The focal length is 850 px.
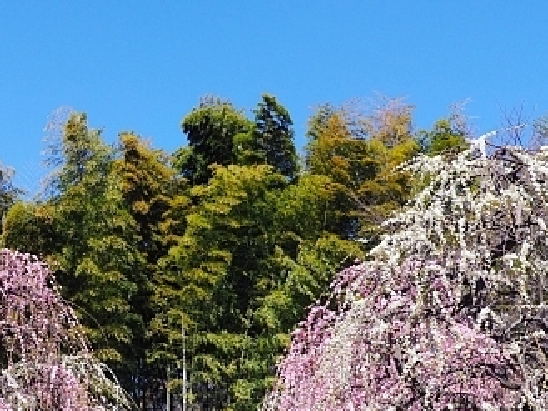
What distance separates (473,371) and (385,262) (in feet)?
2.20

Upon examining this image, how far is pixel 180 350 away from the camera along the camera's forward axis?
70.4 ft

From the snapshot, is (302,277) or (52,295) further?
(302,277)

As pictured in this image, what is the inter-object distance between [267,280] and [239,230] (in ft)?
4.86

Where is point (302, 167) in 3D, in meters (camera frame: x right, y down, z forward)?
(0.82, -1.15, 25.94)

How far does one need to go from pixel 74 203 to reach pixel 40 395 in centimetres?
1047

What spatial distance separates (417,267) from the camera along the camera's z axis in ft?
13.9

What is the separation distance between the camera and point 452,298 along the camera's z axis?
410 cm

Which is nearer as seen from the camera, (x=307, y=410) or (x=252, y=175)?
(x=307, y=410)

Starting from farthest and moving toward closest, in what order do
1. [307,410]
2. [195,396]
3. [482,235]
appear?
[195,396], [307,410], [482,235]

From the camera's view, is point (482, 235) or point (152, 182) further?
point (152, 182)

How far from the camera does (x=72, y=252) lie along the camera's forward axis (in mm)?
18459

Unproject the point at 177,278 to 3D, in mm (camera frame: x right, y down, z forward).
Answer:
(-2456, 1864, 21399)

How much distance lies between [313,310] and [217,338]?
12.2 meters

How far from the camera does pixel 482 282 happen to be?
4279 millimetres

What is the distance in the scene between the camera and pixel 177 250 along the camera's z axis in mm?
20543

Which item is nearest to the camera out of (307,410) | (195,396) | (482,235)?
(482,235)

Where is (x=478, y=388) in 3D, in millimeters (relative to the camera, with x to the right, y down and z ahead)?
(1056, 958, 4619)

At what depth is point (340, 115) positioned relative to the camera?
23.2 metres

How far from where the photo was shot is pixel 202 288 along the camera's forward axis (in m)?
20.2

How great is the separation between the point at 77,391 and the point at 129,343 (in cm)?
1192

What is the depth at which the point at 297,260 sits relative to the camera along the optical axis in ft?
66.6

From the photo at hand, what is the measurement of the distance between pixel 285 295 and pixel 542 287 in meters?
15.0
